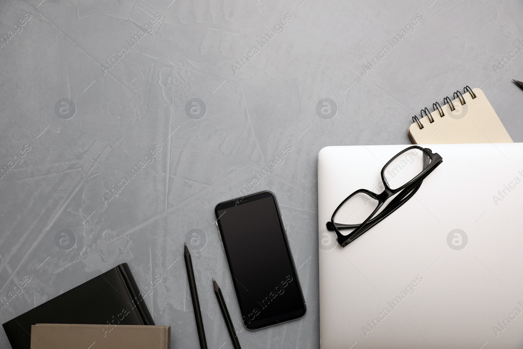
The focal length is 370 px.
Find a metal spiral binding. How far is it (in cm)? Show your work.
Location: (444, 102)
Edges: (414, 122), (472, 90)
Size in the image = √((472 - 414)² + (122 - 90)²) = 66 px
Physical size ≈ 8.0 cm
Depth = focal length × physical size / size in the image = 370 × 8.0 / 66 = 44.8 cm
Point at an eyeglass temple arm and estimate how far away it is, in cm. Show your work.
Location: (386, 211)
Edges: (328, 230), (422, 181)
Size in the image = √((422 - 328)² + (230 - 181)²) = 106 px
Physical size ≈ 11.0 cm
Depth = focal length × physical size / size in the image = 370 × 11.0 / 106 = 38.4 cm
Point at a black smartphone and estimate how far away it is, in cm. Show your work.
Location: (260, 260)
Edges: (242, 197), (277, 323)
Size in the image = √((277 - 242)² + (323 - 197)²) = 131 px
Physical size ≈ 15.4 cm
Depth = focal length × physical size / size in the image = 370 × 15.4 / 131 = 43.5 cm
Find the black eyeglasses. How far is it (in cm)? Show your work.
Location: (392, 185)
Edges: (336, 234), (436, 152)
Size in the image = √((436 - 336)² + (234 - 152)²) = 129 px
Physical size ≈ 13.7 cm
Depth = focal length × physical size / size in the image = 370 × 13.7 / 129 = 39.3 cm
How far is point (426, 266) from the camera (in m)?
0.369
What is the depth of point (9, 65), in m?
0.485
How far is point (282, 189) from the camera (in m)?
0.444
